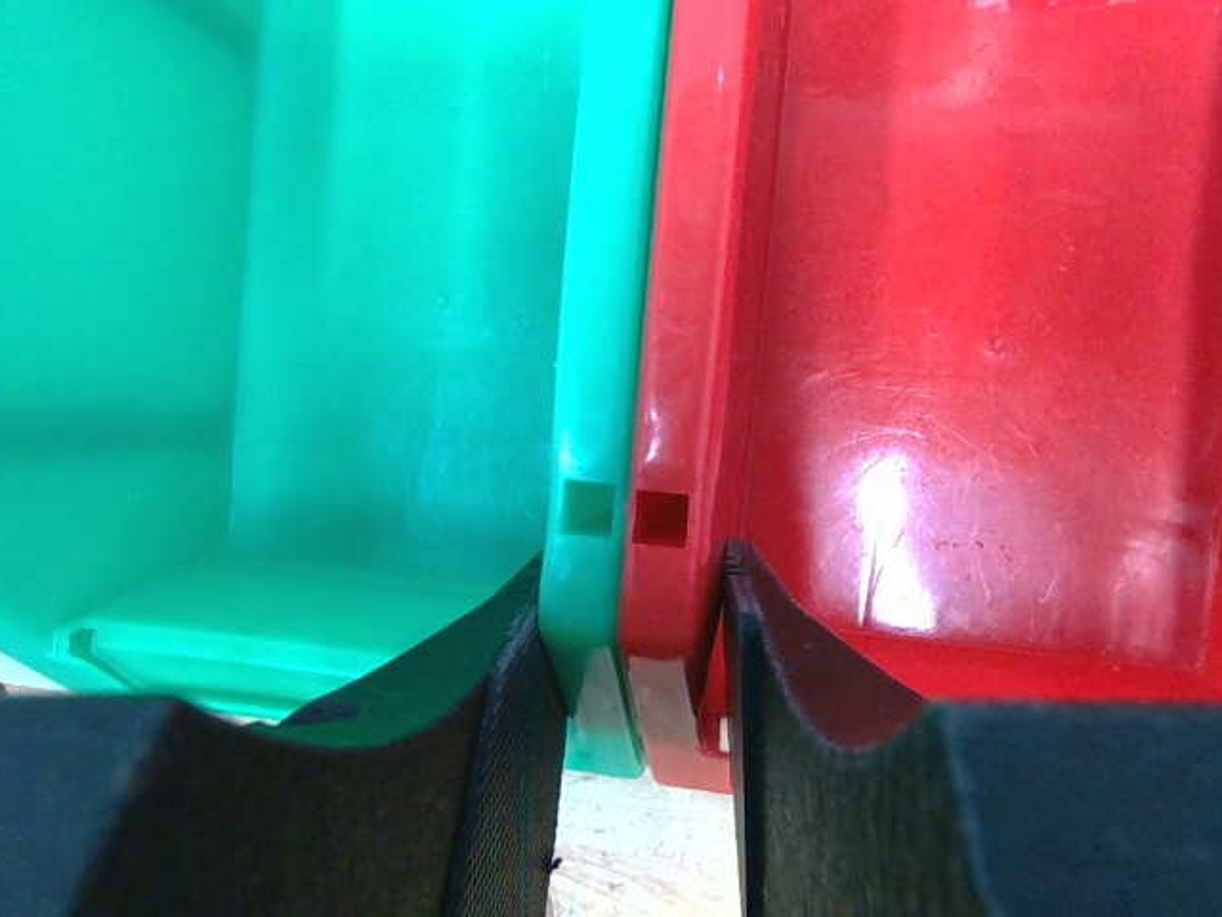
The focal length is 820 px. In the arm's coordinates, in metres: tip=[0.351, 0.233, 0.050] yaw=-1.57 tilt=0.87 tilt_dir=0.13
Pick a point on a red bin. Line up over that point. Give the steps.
Red bin: pixel (1030, 285)
Going straight down, the gripper lands at: (652, 561)
Gap right in the image ≈ 0.074 m
Gap up in the image ≈ 0.055 m
Image right, in the arm's axes = (cos(yaw), sin(yaw)) = (cos(-1.57), sin(-1.57)) = (0.001, -1.000)
Image up, in the arm's axes = (-sin(yaw), cos(yaw)) = (1.000, 0.001)
Move = gap right × image right + gap up × image up = 0.074 × (0.001, -1.000) + 0.055 × (1.000, 0.001) = (0.055, -0.074) m
Goal = tip + move = (0.351, 0.233) + (0.055, -0.074) = (0.406, 0.159) m
Distance to move = √(0.055² + (-0.074)²) = 0.092 m
Lined up to begin with (within 0.02 m)? 0.092 ≥ 0.02, so no
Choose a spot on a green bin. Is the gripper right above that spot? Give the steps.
Green bin: pixel (268, 285)
Going straight down, the gripper lands at: (652, 561)
Gap right in the image ≈ -0.097 m
Gap up in the image ≈ 0.058 m
Image right, in the arm's axes = (cos(yaw), sin(yaw)) = (cos(-1.57), sin(-1.57)) = (0.001, -1.000)
Image up, in the arm's axes = (-sin(yaw), cos(yaw)) = (1.000, 0.001)
Move = gap right × image right + gap up × image up = -0.097 × (0.001, -1.000) + 0.058 × (1.000, 0.001) = (0.058, 0.097) m
Goal = tip + move = (0.351, 0.233) + (0.058, 0.097) = (0.409, 0.330) m
Distance to move = √(0.058² + 0.097²) = 0.113 m
Lined up (within 0.02 m)? 0.113 ≥ 0.02, so no
